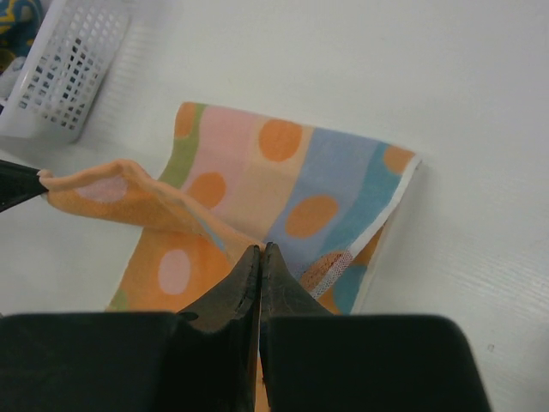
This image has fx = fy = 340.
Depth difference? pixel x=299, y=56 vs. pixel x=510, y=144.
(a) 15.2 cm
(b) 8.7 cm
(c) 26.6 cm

b

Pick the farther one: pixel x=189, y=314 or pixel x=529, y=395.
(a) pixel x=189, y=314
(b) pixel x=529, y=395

b

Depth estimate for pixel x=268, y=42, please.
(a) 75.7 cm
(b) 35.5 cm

b

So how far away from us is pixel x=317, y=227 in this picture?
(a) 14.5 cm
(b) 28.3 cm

b

